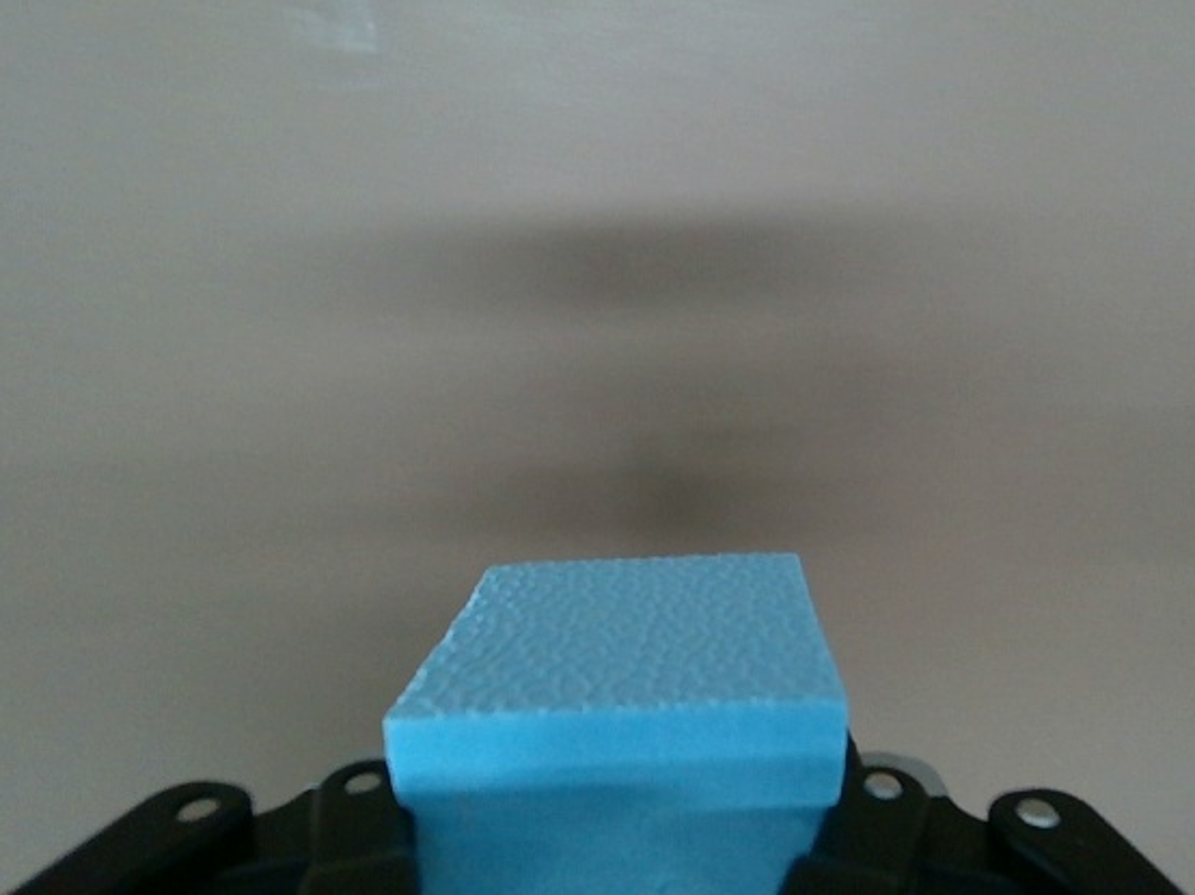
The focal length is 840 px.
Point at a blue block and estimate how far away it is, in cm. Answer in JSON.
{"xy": [620, 723], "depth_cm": 11.0}
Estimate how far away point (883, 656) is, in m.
0.343
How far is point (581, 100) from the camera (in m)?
0.272
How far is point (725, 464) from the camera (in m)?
0.314
